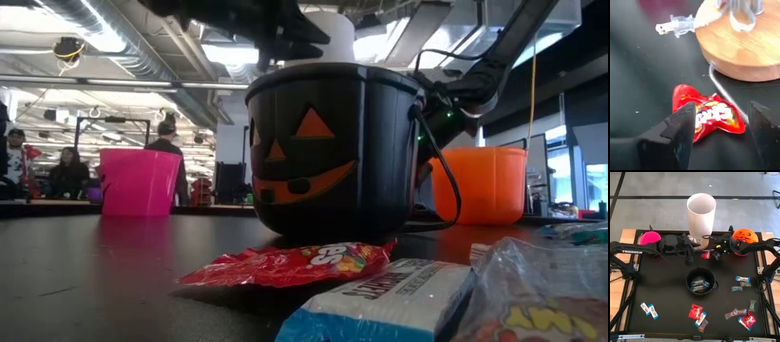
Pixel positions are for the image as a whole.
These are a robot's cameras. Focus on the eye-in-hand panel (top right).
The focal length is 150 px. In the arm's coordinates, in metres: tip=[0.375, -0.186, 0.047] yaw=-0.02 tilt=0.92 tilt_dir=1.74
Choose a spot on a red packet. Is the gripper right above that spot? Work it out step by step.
Red packet: pixel (707, 115)
Going straight down, the gripper lands at: (726, 120)
Error right in the image ≈ -0.015 m
Error up in the image ≈ 0.005 m
Image right, in the arm's axes = (cos(yaw), sin(yaw)) = (cos(-0.02), sin(-0.02)) = (1.000, -0.020)
Image up, in the arm's axes = (-sin(yaw), cos(yaw)) = (0.020, 1.000)
Move = error right × image right + error up × image up = -0.015 × (1.000, -0.020) + 0.005 × (0.020, 1.000) = (-0.015, 0.005) m
New position = tip + move = (0.375, -0.186) + (-0.015, 0.005) = (0.360, -0.181) m
Distance to move = √((-0.015)² + 0.005²) = 0.016 m
Lined up (within 0.02 m)? 0.016 < 0.02, so yes
